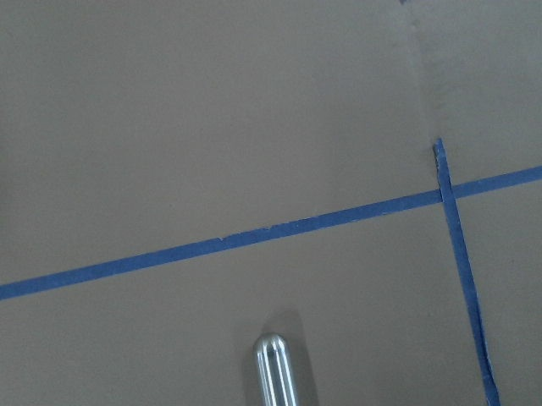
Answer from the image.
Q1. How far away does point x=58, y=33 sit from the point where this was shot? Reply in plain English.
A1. Point x=58, y=33 sits 27.0 centimeters from the camera.

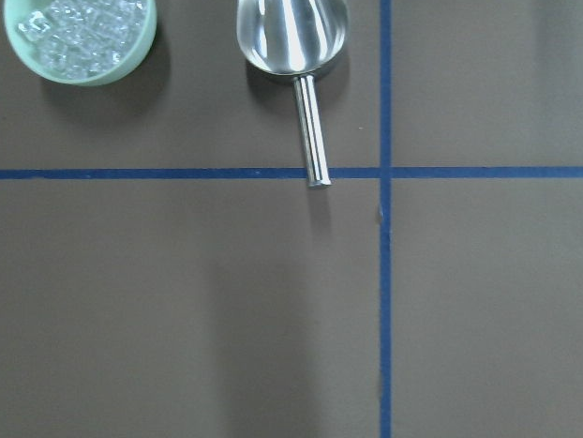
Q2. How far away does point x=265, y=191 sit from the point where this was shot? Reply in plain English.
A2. Point x=265, y=191 sits 40.7 centimeters from the camera.

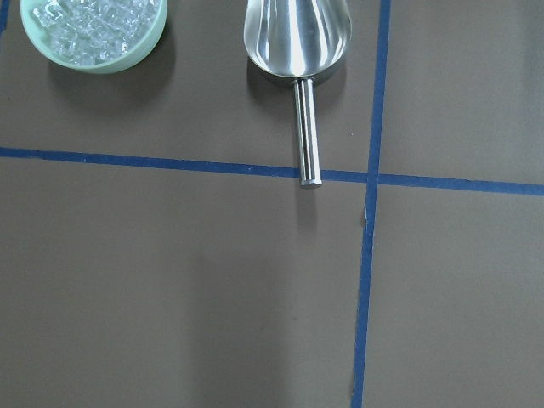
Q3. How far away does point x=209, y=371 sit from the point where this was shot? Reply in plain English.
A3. Point x=209, y=371 sits 37.2 centimeters from the camera.

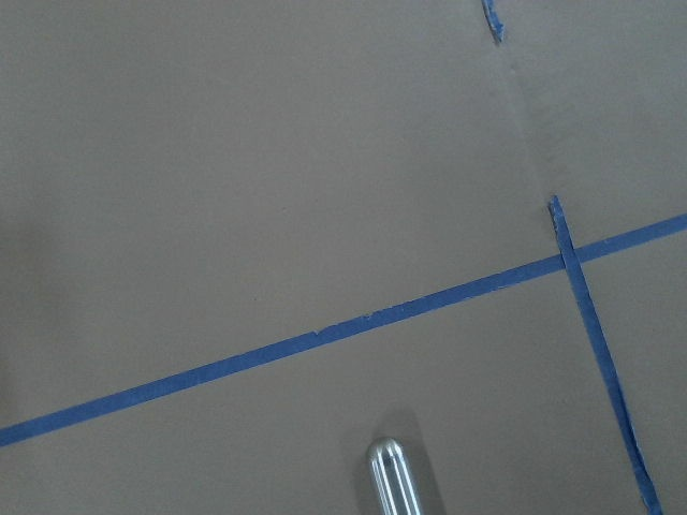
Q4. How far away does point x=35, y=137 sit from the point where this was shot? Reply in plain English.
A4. Point x=35, y=137 sits 30.1 centimeters from the camera.

